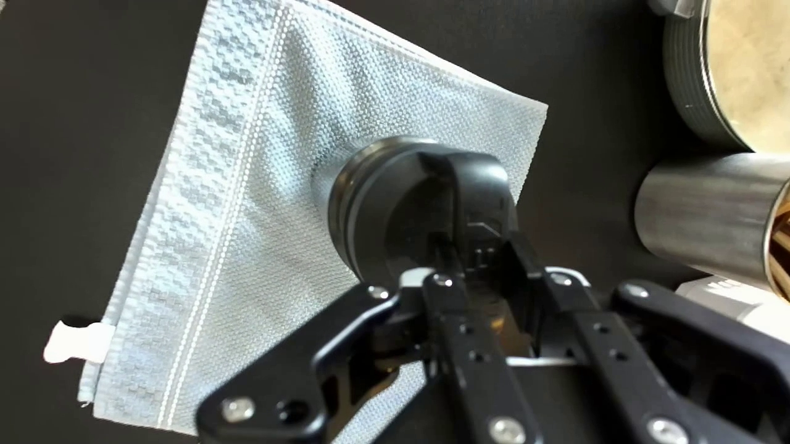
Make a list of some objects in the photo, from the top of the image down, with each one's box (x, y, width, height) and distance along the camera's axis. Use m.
1. round container: [649, 0, 141, 153], 0.527 m
2. light blue towel: [78, 0, 469, 443], 0.414 m
3. metal canister: [634, 153, 156, 139], 0.438 m

